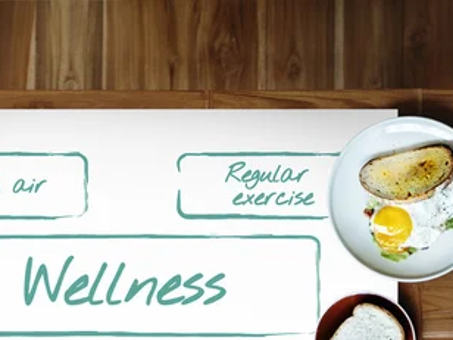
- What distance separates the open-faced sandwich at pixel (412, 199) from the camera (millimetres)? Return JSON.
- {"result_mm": 1366}
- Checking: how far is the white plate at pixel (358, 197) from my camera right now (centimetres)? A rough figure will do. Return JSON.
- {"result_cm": 139}
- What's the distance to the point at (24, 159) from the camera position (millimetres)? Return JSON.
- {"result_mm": 1418}
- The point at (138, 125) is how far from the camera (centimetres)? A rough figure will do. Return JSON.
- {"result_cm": 141}
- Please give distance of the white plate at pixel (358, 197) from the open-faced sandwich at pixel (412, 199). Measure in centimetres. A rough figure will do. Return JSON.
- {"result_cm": 8}
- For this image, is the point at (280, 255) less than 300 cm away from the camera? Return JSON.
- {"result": true}
